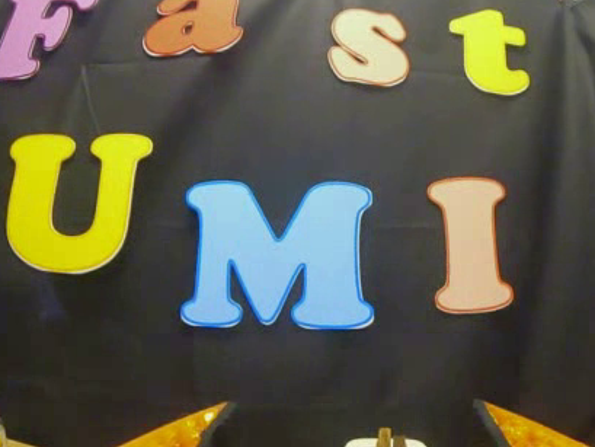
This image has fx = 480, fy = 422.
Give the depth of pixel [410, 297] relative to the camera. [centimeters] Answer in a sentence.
From where the picture was taken, pixel [410, 297] is about 88.1 cm away.

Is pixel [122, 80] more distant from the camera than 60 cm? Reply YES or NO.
YES

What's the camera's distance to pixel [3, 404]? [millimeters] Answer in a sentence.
The camera is separated from pixel [3, 404] by 803 mm.

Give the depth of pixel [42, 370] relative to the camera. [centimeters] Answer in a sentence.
Pixel [42, 370] has a depth from the camera of 82.7 cm.

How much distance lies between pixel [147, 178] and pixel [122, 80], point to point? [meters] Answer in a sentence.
The actual distance between pixel [147, 178] and pixel [122, 80] is close to 0.281 m.

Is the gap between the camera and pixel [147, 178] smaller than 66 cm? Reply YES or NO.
NO

